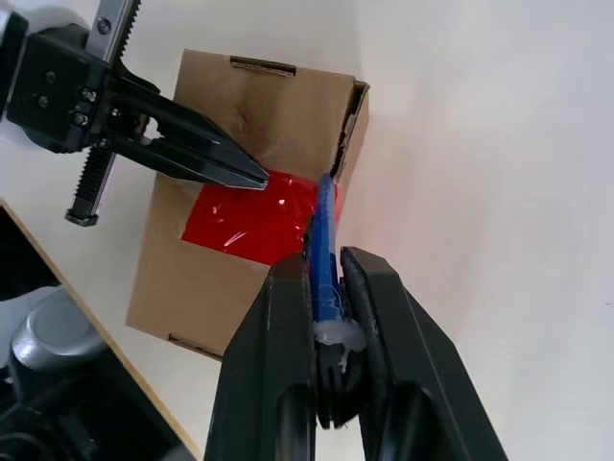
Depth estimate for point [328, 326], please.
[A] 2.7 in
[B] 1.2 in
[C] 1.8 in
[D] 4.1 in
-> A
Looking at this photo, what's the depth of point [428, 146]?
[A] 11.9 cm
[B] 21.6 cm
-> B
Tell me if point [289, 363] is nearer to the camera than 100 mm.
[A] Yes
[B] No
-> A
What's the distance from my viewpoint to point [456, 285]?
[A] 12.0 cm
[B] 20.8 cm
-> B
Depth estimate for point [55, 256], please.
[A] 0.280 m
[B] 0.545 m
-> A
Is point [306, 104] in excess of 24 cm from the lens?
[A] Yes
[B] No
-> B
